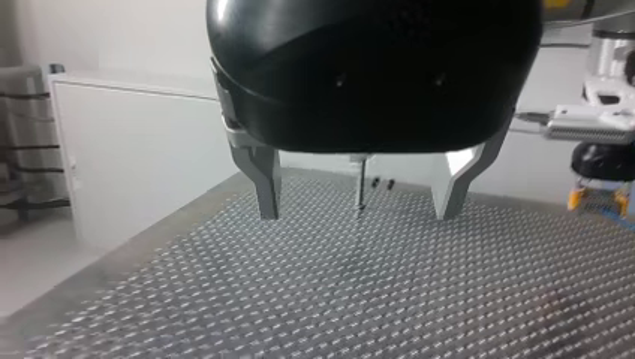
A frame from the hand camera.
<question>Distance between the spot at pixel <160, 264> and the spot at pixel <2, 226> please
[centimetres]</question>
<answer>199.0</answer>
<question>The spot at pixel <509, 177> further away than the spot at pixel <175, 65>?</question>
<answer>No.</answer>
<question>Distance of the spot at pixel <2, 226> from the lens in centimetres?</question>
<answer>207.1</answer>
